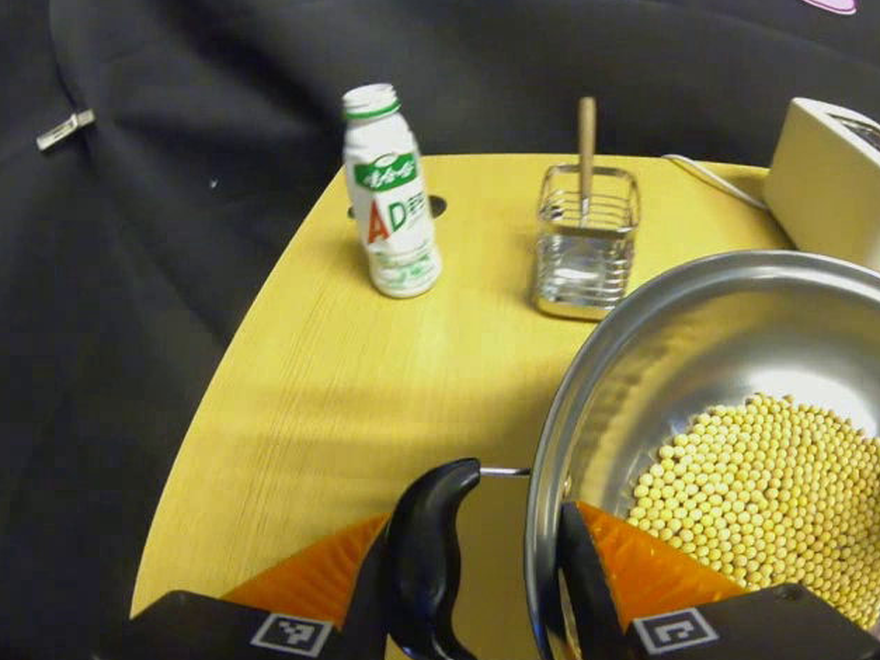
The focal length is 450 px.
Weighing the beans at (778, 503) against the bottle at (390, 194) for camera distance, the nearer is the beans.
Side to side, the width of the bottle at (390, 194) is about 6.0cm.
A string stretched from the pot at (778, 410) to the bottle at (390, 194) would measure 30.7cm.
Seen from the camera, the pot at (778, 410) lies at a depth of 20.2cm.
